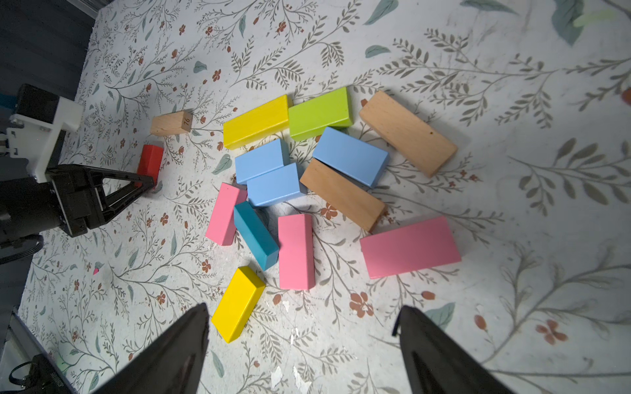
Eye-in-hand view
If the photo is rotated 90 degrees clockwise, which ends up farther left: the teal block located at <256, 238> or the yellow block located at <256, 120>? the teal block
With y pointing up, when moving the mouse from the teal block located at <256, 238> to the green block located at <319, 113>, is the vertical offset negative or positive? positive
